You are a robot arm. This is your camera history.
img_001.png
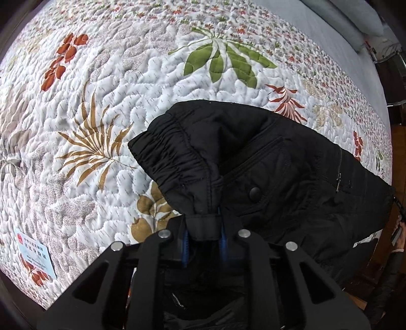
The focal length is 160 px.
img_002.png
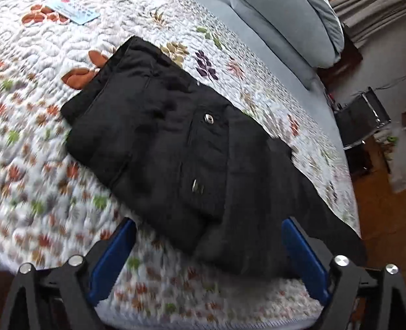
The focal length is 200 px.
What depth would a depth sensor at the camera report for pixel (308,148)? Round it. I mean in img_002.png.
It's about 62 cm away.

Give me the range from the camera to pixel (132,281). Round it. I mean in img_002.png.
I'd estimate 16 cm.

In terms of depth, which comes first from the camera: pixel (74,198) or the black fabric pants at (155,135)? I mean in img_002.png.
It looks like pixel (74,198) is nearer.

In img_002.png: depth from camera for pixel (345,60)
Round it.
150 cm.

